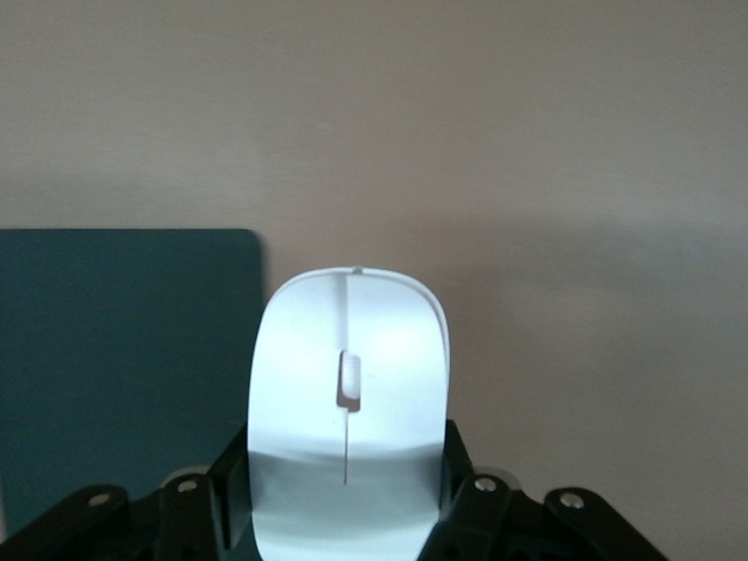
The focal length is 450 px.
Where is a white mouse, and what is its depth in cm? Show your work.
Location: (348, 382)
Edge pixels: (248, 414), (445, 414)
Apparent size = 445 - 248 = 197 px
Real size ~ 5.5 cm
Distance from the camera = focal length * real size / apparent size = 450 * 5.5 / 197 = 12.6 cm
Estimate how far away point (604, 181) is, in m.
0.229
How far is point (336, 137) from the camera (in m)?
0.228
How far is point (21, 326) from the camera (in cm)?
24.4
